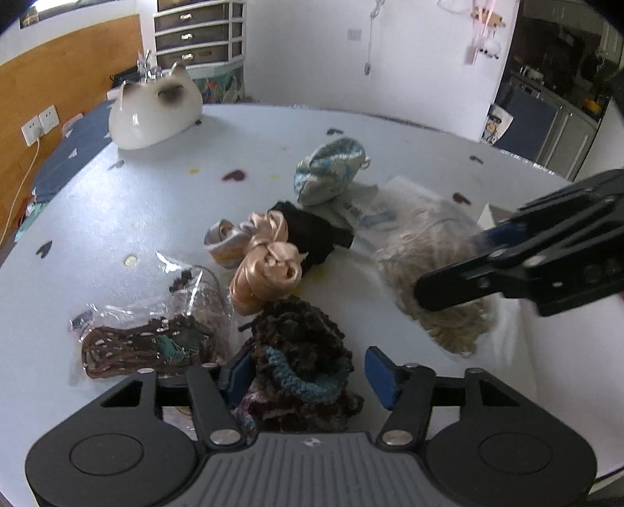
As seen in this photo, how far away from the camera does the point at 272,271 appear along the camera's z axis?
0.570 feet

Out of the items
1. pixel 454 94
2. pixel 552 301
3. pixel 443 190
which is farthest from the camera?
pixel 454 94

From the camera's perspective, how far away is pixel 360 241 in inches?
10.95

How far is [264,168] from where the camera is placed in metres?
0.350

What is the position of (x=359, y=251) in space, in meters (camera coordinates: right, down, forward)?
(0.045, -0.031, 0.270)

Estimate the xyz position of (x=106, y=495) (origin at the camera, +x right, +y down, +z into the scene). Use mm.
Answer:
(-39, 40, 34)

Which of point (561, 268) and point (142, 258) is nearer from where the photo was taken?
point (561, 268)

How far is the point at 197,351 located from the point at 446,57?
4.510 ft

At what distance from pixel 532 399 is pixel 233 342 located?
0.250 m

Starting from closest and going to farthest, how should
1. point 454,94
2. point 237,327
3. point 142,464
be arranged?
point 142,464 < point 237,327 < point 454,94

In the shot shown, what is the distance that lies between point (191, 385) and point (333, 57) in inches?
52.71

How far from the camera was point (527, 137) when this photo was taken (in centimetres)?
105.5

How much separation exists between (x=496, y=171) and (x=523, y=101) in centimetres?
110.1

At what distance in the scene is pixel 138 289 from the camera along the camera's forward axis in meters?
0.228

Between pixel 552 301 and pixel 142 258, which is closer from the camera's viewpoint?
pixel 552 301

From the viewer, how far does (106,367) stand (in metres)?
0.168

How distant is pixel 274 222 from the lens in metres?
0.220

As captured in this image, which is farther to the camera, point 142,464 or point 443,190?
point 443,190

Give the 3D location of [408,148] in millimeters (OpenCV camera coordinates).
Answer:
(160, -225, 422)

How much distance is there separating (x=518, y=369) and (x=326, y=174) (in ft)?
0.829

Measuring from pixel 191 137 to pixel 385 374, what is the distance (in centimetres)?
47.0

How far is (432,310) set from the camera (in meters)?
0.121

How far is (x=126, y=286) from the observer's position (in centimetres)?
22.9
